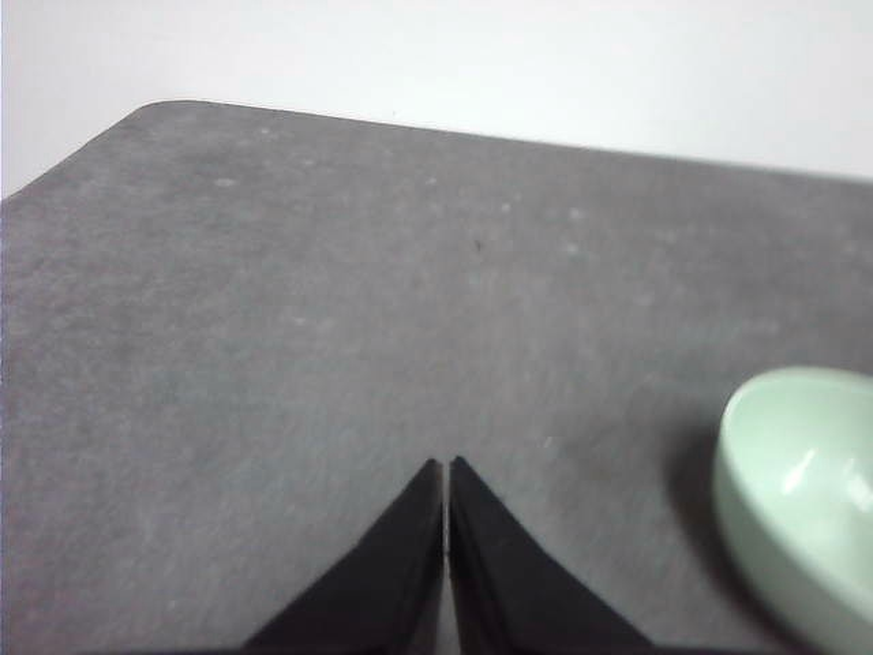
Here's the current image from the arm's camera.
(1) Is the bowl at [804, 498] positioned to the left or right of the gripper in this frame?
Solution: Right.
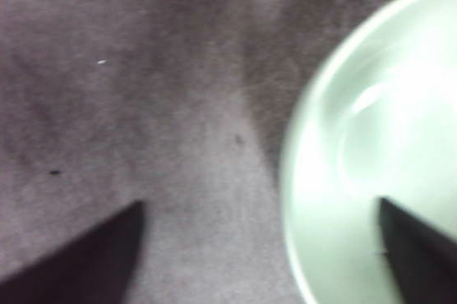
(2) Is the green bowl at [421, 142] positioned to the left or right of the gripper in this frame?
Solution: Right.
